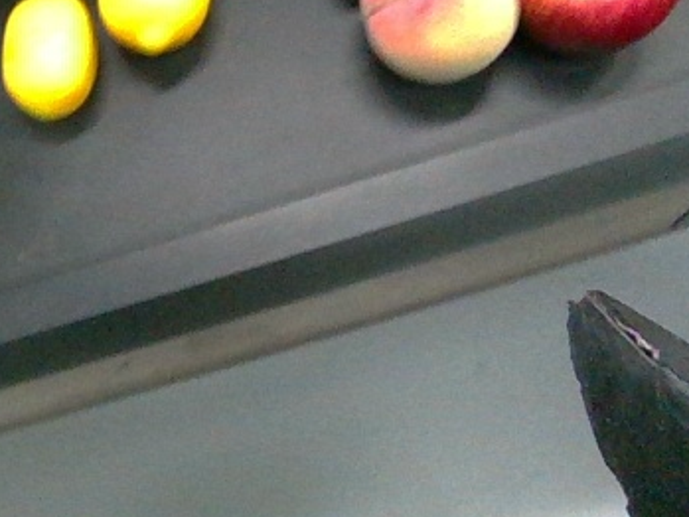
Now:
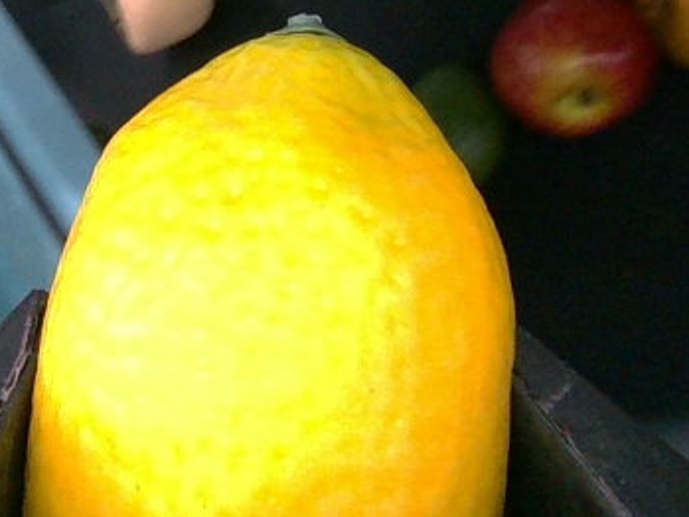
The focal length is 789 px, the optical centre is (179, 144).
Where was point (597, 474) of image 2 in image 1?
on the gripper
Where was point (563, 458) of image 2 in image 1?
on the gripper
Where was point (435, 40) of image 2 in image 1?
out of view
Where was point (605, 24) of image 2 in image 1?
out of view
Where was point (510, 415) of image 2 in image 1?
on the gripper
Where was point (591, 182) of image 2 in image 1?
out of view
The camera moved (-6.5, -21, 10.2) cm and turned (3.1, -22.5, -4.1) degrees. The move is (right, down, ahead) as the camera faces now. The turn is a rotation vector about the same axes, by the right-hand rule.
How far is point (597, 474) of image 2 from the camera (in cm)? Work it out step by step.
In image 1: it moves with the camera, so can't triangulate
Depth by eye ≈ 6.5 cm
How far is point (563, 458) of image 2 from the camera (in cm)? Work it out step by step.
In image 1: it moves with the camera, so can't triangulate
Depth by eye ≈ 6.9 cm
